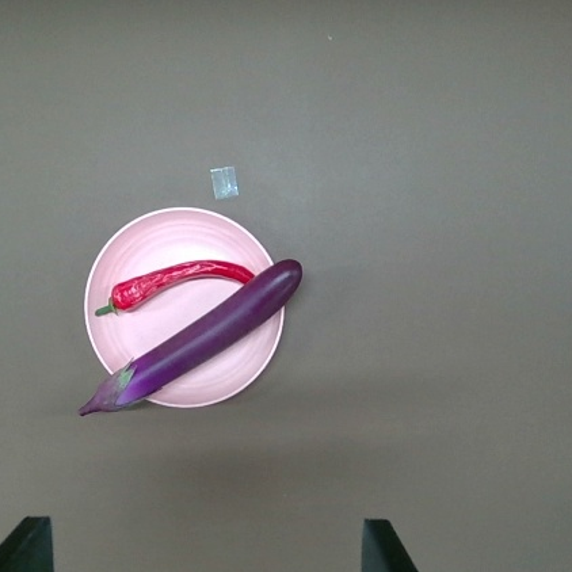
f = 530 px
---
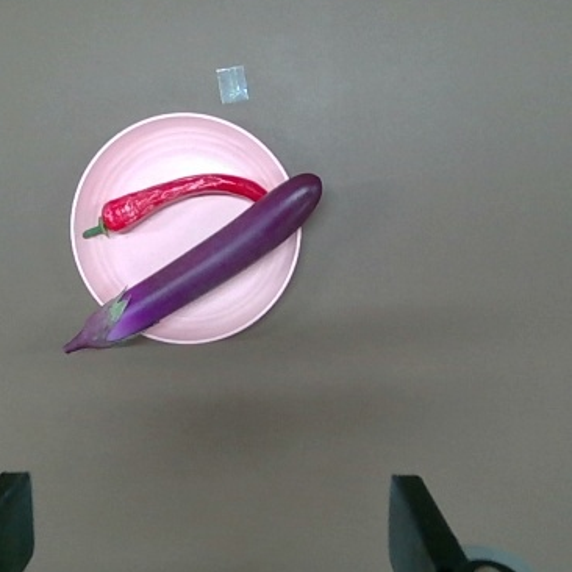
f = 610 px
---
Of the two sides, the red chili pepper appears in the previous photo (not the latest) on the left.
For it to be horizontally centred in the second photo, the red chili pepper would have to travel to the right.
